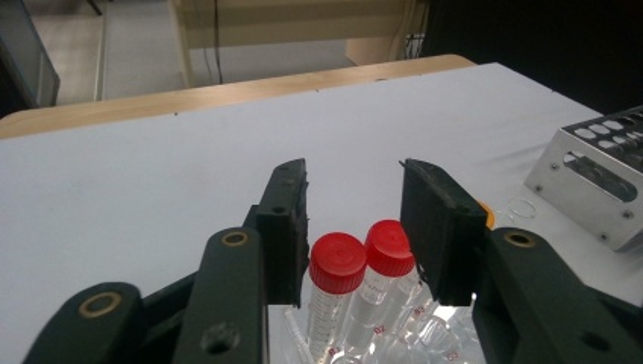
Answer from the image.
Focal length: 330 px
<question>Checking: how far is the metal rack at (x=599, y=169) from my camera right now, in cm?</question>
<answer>roughly 30.5 cm</answer>
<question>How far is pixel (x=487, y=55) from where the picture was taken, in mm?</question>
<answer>roughly 1306 mm</answer>
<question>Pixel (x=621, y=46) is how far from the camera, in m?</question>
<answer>roughly 0.903 m</answer>
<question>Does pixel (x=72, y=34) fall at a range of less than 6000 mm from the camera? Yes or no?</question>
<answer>yes</answer>
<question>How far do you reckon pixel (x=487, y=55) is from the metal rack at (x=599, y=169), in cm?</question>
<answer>roughly 118.7 cm</answer>
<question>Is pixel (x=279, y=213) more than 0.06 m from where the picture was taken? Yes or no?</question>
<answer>yes</answer>
